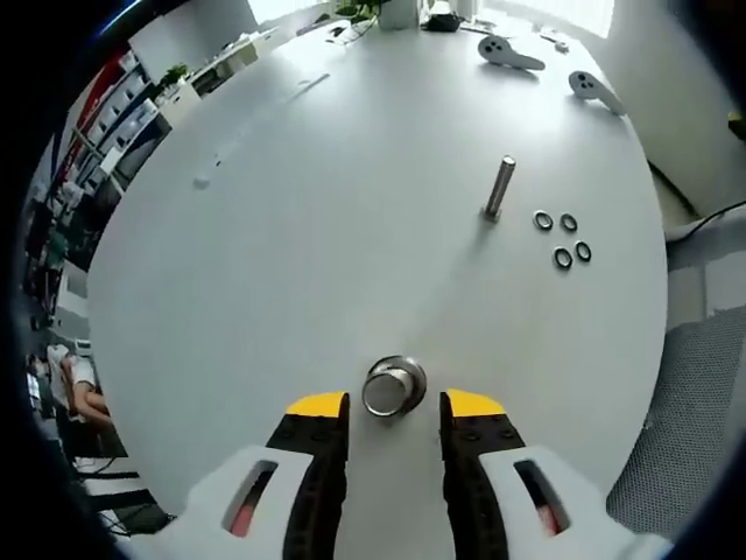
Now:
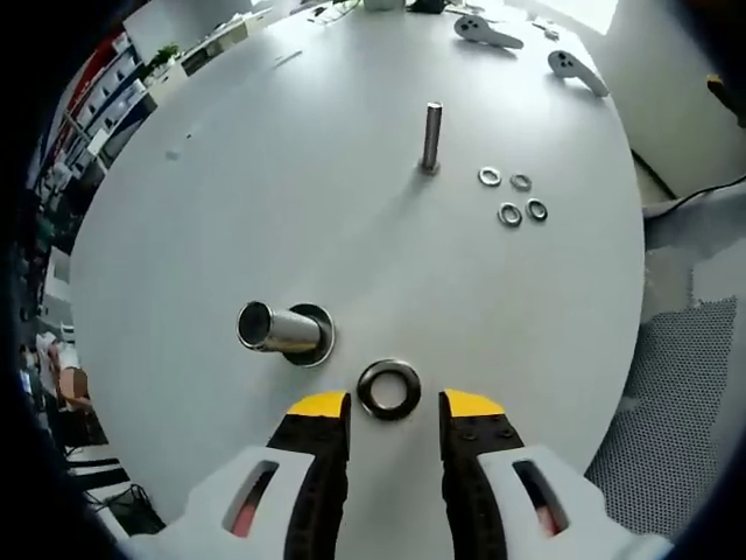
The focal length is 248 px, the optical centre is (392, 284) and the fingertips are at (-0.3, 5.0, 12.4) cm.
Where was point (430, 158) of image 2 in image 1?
[494, 205]
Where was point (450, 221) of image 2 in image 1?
[514, 266]
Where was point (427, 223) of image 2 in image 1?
[495, 269]
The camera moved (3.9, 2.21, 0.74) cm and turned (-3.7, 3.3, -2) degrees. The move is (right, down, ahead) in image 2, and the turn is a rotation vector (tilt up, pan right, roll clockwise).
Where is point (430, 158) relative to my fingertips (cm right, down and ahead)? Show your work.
Match in image 1: (494, 205)
Lens distortion: too large to triangulate
Estimated depth: about 15.3 cm
Right of the camera: about 2.6 cm
Down from the camera: about -8.7 cm
Offset = (right, down, depth) - fingertips = (2.6, -8.7, 15.3) - (-0.3, 5.0, 12.4) = (2.9, -13.7, 2.9) cm
Between the fingers? no
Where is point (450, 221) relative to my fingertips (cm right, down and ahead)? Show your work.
Match in image 1: (514, 266)
Lens distortion: too large to triangulate
Estimated depth: about 15.6 cm
Right of the camera: about 3.8 cm
Down from the camera: about -4.2 cm
Offset = (right, down, depth) - fingertips = (3.8, -4.2, 15.6) - (-0.3, 5.0, 12.4) = (4.1, -9.2, 3.2) cm
Between the fingers? no
